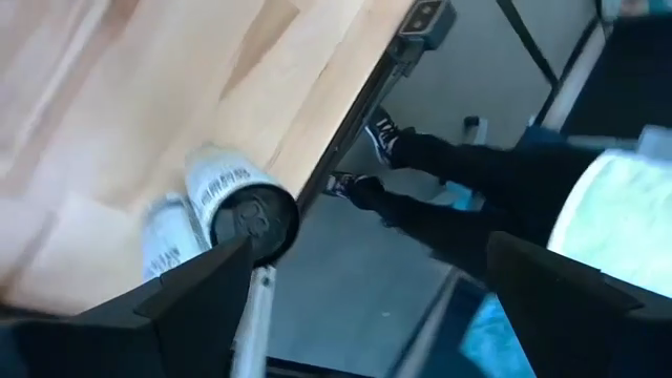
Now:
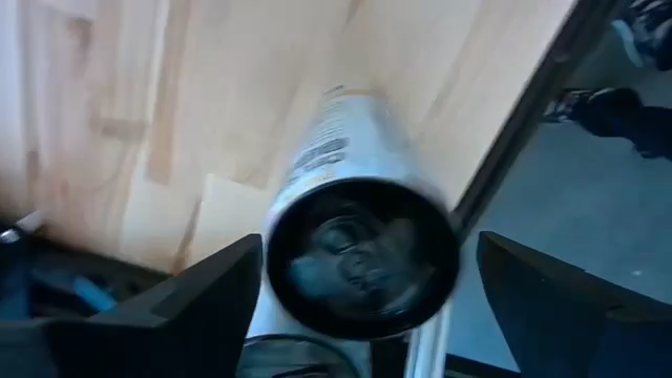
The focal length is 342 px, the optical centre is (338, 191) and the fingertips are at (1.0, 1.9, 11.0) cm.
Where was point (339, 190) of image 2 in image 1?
[249, 189]
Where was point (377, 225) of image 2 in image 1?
[264, 205]
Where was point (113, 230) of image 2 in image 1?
out of view
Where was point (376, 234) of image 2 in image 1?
[264, 209]
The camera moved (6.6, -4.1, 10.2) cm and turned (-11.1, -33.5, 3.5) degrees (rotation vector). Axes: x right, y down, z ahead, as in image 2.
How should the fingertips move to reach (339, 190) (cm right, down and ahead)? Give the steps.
In image 1: (249, 189)
Lens distortion: small
Without the rotation = (249, 189) rotated by (11.1, 33.5, -3.5) degrees = (454, 118)
Shift in x = 454 - 339 = 115 px
Pixels from centre = 454 - 338 = 116 px
Depth = (focal length * move right - pixels from centre * move ahead) / shift = (342 * 6.6 - 116 * 10.2) / 115 = (2257.2 - 1183.2) / 115 = 1074 / 115 = 9.3 cm
Right of the camera = (x - centre x) * depth / focal length = (339 - 338) * 9.3 / 342 = 0.0 cm
Down from the camera = (y - centre y) * depth / focal length = (190 - 191) * 9.3 / 342 = 0.0 cm
From the fingertips = (right, down, depth) - fingertips = (0.0, 0.0, 9.3) - (1.0, 1.9, 11.0) = (-1.0, -1.9, -1.7) cm
Between the fingers? no
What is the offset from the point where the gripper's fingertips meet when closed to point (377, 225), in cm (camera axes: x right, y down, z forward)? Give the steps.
In image 1: (264, 205)
Lens distortion: small
Without the rotation = (264, 205) rotated by (11.1, 33.5, -3.5) degrees = (471, 134)
Shift in x = 471 - 377 = 94 px
Pixels from centre = 471 - 338 = 133 px
Depth = (focal length * move right - pixels from centre * move ahead) / shift = (342 * 6.6 - 133 * 10.2) / 94 = (2257.2 - 1356.6) / 94 = 900.6 / 94 = 9.6 cm
Right of the camera = (x - centre x) * depth / focal length = (377 - 338) * 9.6 / 342 = 1.1 cm
Down from the camera = (y - centre y) * depth / focal length = (225 - 191) * 9.6 / 342 = 1.0 cm
From the fingertips = (right, down, depth) - fingertips = (1.1, 1.0, 9.6) - (1.0, 1.9, 11.0) = (0.1, -0.9, -1.4) cm
Between the fingers? maybe
